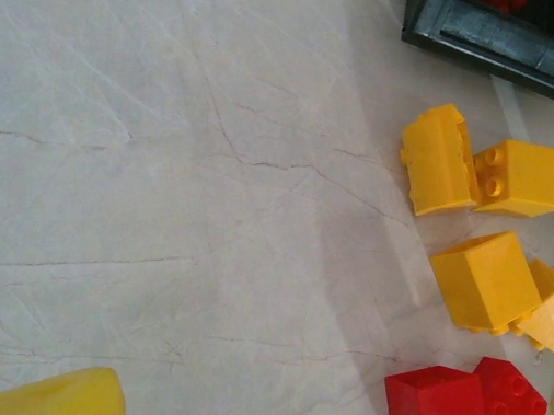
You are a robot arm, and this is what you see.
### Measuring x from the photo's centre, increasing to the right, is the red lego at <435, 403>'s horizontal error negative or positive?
positive

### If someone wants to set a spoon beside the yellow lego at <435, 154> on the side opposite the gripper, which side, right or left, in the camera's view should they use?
right

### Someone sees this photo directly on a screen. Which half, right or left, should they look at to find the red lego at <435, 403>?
right

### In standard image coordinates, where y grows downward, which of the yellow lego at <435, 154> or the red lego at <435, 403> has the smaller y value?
the yellow lego

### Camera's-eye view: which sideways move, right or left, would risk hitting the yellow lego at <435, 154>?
right

